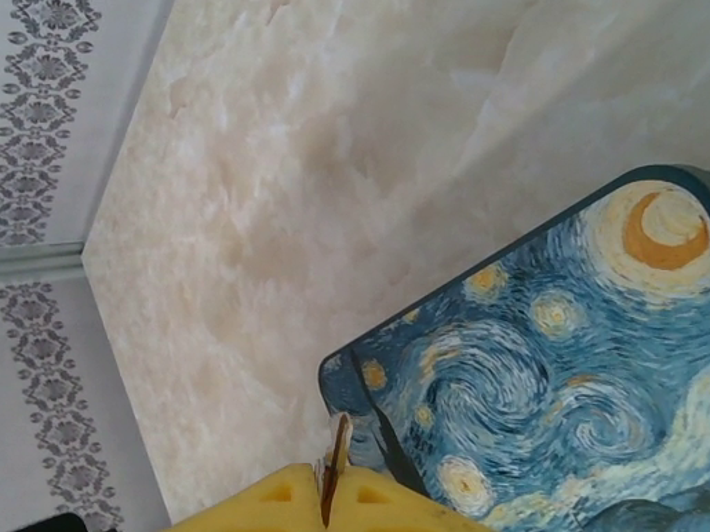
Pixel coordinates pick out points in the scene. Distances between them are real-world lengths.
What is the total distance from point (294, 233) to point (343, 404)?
0.162 meters

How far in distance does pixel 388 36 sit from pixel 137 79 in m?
0.350

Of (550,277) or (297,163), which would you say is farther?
(297,163)

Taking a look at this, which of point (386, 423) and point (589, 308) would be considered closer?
point (589, 308)

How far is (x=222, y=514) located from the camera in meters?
0.072

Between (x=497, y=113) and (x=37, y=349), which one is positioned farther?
(x=37, y=349)

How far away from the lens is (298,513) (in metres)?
0.072

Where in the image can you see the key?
(335, 462)

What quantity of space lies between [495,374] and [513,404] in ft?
0.037

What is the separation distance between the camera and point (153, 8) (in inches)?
19.03

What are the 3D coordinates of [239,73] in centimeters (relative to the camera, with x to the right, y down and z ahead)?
(-8.5, -14.0, 39.7)

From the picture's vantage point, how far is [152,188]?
53.1cm

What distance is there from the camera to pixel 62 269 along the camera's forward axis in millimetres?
750

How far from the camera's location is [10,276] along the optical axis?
0.710 meters

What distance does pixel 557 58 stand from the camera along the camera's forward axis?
0.231 meters

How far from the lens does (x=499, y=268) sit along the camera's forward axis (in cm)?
17.5

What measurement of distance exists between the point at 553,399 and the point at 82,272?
2.479 ft

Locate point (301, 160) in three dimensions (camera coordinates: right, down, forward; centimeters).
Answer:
(-3.6, -6.9, 35.9)
